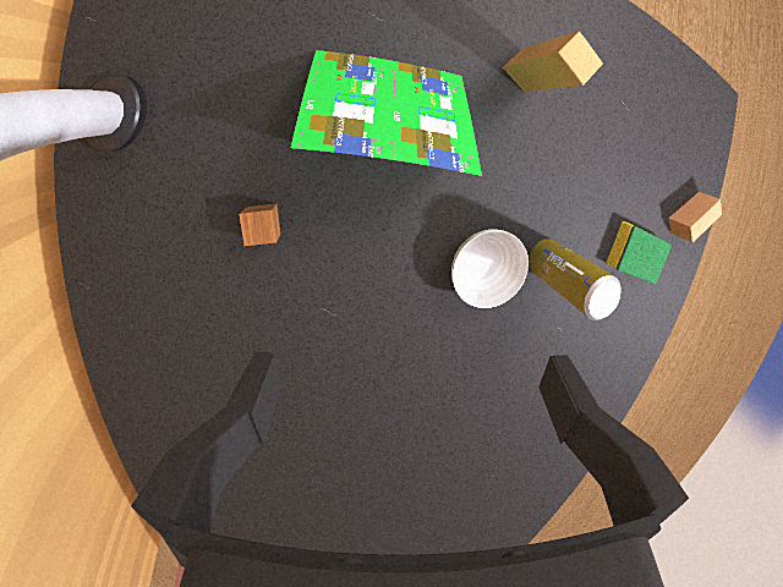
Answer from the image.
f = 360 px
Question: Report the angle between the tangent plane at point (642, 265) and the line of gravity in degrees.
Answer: 90

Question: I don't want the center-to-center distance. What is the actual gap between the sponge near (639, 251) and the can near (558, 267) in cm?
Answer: 9.3

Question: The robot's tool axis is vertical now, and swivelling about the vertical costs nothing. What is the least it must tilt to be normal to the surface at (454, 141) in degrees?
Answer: 45

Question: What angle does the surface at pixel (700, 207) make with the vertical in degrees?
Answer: 1

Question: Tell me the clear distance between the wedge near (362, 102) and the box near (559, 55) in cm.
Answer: 5.3

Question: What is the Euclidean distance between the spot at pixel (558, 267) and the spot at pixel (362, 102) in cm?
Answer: 27.6

